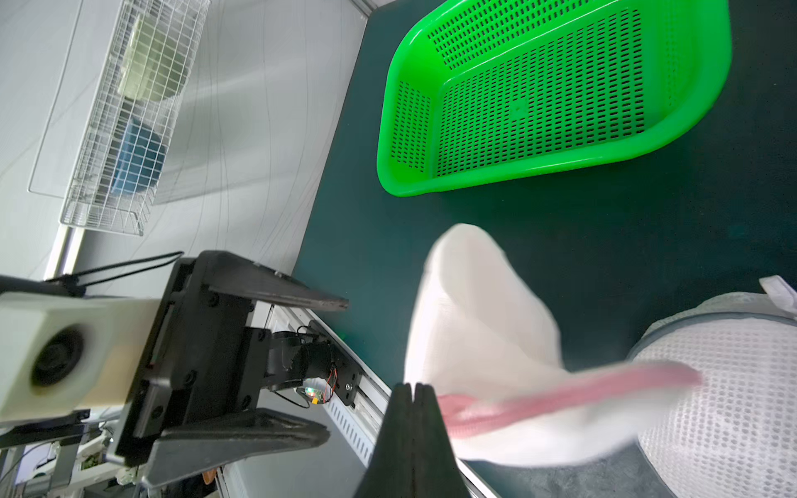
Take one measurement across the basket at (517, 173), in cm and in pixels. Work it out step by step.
Physical size ≈ 39.5 cm
Edge pixels: (384, 98), (717, 98)
Size in the image = 717 - 384 = 333 px
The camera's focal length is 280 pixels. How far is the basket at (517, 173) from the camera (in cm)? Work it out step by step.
Depth = focal length × physical size / size in the image = 280 × 39.5 / 333 = 33.2 cm
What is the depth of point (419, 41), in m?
0.452
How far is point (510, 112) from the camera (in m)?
0.415
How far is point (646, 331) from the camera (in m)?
0.264
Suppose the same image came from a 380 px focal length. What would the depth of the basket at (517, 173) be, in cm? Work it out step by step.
Depth = focal length × physical size / size in the image = 380 × 39.5 / 333 = 45.1 cm
